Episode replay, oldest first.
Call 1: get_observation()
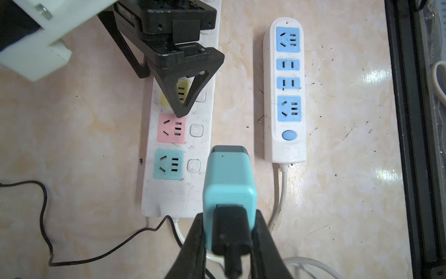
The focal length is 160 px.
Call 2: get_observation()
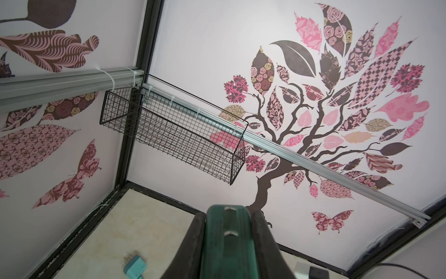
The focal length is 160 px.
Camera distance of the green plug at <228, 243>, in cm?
around 7.2 centimetres
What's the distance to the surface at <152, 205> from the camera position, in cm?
around 63.0 centimetres
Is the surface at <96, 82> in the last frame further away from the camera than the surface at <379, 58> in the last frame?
no
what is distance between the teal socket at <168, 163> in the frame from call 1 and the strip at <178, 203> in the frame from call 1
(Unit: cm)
around 4.7 centimetres
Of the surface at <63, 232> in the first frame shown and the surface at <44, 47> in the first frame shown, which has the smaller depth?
the surface at <44, 47> in the first frame shown
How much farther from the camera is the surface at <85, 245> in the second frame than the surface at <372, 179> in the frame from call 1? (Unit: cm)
20.1 centimetres
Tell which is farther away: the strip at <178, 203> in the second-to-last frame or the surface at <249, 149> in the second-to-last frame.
the surface at <249, 149> in the second-to-last frame
